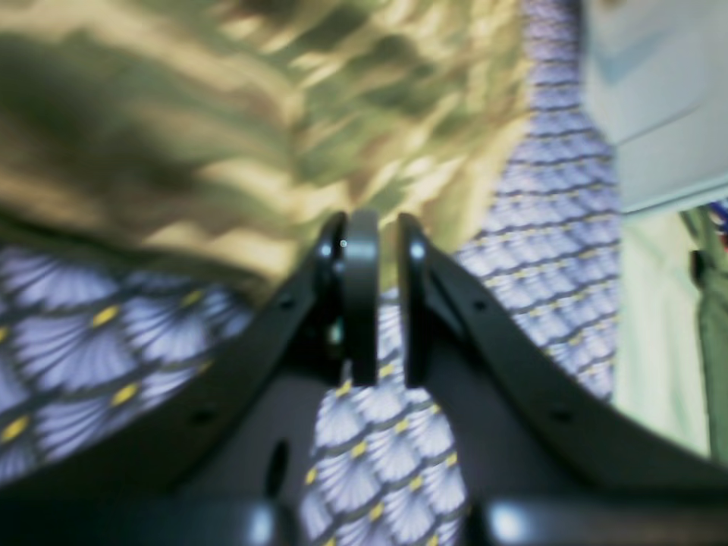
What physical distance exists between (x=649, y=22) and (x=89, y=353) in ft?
2.276

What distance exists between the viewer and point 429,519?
20.1cm

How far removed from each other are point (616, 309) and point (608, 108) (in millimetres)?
287

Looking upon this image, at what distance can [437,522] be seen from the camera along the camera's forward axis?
20.2cm

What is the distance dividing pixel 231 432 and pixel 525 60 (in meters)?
0.430

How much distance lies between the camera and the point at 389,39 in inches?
9.35

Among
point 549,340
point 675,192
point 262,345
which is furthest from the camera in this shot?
point 675,192

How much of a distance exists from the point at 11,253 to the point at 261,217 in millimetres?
79

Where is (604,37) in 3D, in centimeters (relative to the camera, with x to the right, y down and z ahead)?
(34.0, -33.4, 56.7)

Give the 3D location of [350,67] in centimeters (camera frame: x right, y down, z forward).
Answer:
(-0.7, -11.9, 24.1)

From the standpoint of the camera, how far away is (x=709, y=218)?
0.630 meters

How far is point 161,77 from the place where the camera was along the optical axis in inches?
5.90

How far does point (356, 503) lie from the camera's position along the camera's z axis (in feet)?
0.595

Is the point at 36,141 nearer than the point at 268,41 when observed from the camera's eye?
Yes

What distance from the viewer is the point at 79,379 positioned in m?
0.137

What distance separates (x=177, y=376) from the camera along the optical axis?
0.498 feet

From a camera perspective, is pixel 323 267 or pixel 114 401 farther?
pixel 114 401

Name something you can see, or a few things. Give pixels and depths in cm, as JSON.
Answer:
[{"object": "pale bin", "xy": [726, 92], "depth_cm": 38.2}]
